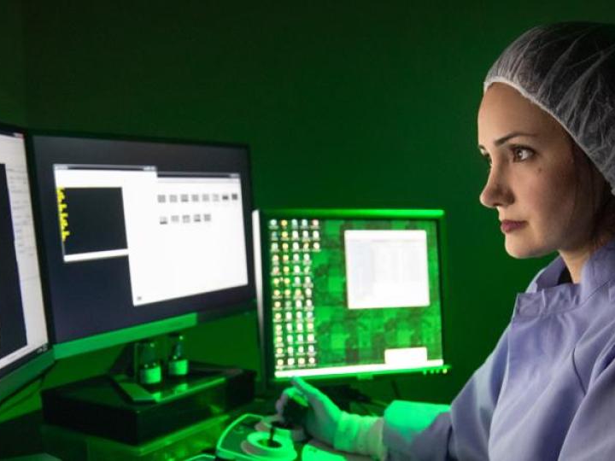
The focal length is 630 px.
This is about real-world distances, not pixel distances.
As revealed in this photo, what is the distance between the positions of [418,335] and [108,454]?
0.72 metres

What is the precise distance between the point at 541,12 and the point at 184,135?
887 mm

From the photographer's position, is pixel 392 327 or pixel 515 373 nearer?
pixel 515 373

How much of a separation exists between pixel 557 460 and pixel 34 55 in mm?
1492

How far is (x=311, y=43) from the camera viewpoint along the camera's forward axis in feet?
5.28

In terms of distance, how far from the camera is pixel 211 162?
4.44 feet

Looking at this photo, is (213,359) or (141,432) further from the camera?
(213,359)

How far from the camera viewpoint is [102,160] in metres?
1.13

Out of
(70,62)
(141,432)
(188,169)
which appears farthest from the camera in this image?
(70,62)

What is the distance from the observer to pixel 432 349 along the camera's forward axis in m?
1.47

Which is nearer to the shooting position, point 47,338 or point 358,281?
point 47,338

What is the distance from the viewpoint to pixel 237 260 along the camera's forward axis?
4.61 feet

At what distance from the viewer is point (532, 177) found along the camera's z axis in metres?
0.93

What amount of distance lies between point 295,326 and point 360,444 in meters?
0.27

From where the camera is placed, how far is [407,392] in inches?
65.2

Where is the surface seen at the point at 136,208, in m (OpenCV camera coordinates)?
(-0.33, -0.04, 1.19)

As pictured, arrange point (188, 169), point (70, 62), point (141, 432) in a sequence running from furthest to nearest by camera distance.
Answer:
point (70, 62), point (188, 169), point (141, 432)

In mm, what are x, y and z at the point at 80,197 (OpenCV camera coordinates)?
(-413, -60, 1101)

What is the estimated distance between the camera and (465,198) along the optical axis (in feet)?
5.31

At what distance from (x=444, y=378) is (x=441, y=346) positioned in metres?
0.23

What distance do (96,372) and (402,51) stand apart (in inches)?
43.5

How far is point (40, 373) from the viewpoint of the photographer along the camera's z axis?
3.47ft

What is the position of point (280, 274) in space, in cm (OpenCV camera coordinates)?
(-6, 9, 135)
